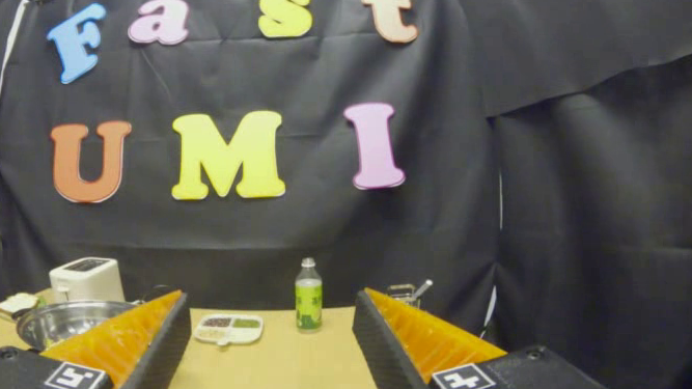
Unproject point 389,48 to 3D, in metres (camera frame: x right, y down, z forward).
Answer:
(0.179, -0.576, 1.079)

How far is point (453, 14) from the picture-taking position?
43.46 inches

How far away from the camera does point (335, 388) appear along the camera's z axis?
0.500m

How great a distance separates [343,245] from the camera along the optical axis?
3.386 ft

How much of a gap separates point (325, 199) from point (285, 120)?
1.012 ft

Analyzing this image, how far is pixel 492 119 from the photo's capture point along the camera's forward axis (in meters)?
1.087

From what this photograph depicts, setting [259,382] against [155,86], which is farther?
[155,86]

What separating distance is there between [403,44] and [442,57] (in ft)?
0.511

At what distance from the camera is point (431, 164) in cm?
108.8

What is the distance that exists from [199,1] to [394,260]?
1.242 m

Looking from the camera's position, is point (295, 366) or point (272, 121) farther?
point (272, 121)

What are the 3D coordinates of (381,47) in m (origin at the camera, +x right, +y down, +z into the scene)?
(0.148, -0.576, 1.071)

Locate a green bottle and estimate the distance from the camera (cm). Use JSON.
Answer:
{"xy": [308, 296], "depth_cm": 72.0}

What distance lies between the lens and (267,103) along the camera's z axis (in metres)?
1.016

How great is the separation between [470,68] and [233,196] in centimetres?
97.4

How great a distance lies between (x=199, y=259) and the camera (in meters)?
0.936

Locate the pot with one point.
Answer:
(65, 323)

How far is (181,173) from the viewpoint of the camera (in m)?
0.943

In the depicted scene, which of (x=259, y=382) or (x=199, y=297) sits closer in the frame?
(x=259, y=382)

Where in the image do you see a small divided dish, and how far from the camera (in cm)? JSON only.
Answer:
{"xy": [228, 328], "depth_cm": 70.1}
